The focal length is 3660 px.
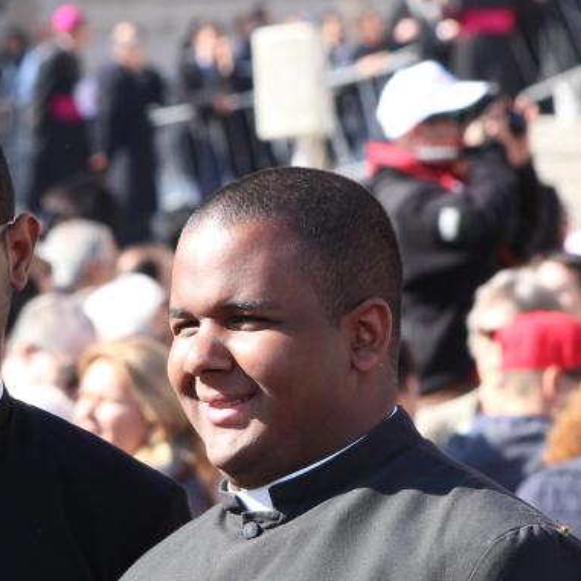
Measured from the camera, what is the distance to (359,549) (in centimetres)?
399

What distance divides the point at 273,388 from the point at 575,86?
22230 millimetres

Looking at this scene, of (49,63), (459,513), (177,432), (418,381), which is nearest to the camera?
(459,513)

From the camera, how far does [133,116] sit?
25.5 metres

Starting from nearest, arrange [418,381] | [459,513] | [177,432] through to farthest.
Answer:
[459,513] < [177,432] < [418,381]

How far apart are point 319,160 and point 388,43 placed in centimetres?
862

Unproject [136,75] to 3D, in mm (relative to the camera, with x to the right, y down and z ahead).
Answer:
(-1077, -1504, 25641)

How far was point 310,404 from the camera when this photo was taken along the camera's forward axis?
409cm

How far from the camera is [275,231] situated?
412 cm

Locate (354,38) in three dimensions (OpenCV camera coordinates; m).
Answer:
(0.59, -2.30, 33.54)

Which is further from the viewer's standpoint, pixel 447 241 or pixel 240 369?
pixel 447 241

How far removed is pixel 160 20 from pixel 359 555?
29.9 m

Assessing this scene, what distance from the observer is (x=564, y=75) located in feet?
86.6

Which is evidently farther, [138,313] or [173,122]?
[173,122]

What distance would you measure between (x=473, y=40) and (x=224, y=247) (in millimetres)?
20701

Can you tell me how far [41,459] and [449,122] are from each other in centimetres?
686

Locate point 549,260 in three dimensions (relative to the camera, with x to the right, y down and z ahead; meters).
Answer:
(0.83, -0.10, 11.79)

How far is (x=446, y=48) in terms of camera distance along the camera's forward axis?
83.0 ft

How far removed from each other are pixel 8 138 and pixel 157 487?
75.7ft

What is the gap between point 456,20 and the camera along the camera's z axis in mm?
24995

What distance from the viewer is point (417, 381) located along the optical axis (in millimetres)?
10758

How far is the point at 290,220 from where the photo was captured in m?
4.13

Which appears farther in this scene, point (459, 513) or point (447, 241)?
point (447, 241)
